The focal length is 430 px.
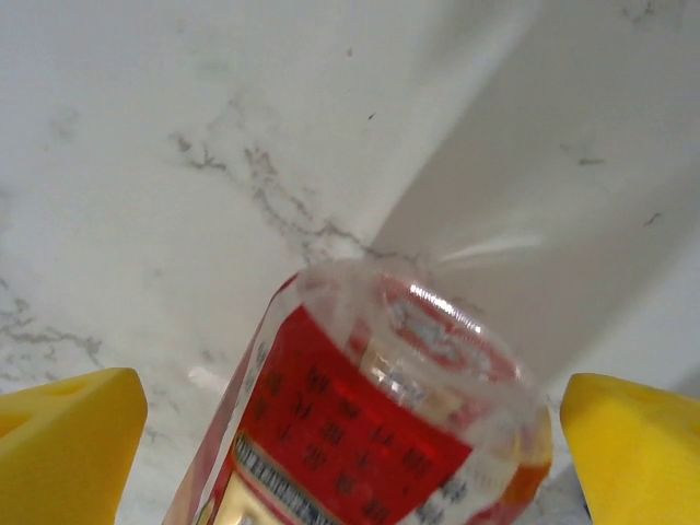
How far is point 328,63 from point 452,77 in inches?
1.27

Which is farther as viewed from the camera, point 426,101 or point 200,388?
point 200,388

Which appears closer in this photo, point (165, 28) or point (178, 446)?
point (165, 28)

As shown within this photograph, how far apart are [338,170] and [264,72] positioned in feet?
0.104

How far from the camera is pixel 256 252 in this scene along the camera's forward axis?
0.400ft

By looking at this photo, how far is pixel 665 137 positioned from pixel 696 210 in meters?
0.023

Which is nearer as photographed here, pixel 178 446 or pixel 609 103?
pixel 609 103

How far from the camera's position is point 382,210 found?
118 millimetres

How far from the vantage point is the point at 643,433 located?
71mm

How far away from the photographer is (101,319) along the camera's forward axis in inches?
5.03

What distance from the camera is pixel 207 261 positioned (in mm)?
123

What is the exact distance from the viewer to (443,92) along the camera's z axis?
4.38 inches

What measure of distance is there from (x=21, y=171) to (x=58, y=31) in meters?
0.039

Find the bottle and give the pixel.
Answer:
[372, 427]

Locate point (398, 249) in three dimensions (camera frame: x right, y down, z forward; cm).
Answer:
(1.4, -0.3, 12.1)

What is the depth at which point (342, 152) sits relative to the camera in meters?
0.115

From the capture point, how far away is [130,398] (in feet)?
0.295

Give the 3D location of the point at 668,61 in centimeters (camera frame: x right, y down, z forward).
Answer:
(8.2, -5.1, 10.8)
